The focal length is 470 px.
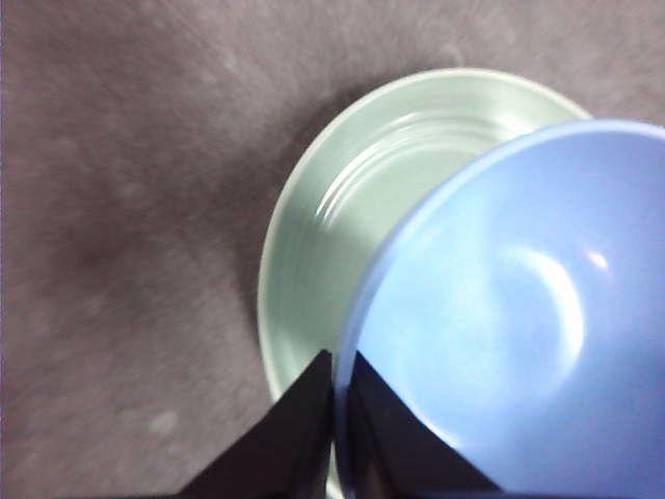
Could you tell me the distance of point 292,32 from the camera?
0.215 m

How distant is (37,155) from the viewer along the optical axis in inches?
7.11

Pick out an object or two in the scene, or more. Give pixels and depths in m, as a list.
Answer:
- green plate (333, 218): 0.199 m
- desk (126, 208): 0.187 m

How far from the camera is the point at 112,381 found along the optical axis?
0.178 metres

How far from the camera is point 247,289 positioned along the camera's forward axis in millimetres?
196

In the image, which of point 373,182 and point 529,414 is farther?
point 373,182

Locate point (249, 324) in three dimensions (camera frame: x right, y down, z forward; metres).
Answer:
(-0.037, 0.031, 0.195)

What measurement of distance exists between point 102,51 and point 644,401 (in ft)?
0.784

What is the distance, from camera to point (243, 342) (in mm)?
193

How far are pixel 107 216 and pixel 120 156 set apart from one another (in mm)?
25

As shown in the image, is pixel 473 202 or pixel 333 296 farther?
pixel 333 296

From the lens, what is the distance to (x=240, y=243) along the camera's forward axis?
0.647 ft

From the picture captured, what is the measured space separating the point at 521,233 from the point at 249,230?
4.22 inches

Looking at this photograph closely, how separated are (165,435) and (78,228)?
8.6 centimetres

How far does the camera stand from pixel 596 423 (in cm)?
15.9

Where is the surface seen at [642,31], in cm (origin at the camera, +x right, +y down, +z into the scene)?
(17.6, -12.7, 27.4)

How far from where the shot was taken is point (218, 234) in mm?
195

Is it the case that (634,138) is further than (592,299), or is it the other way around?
(592,299)
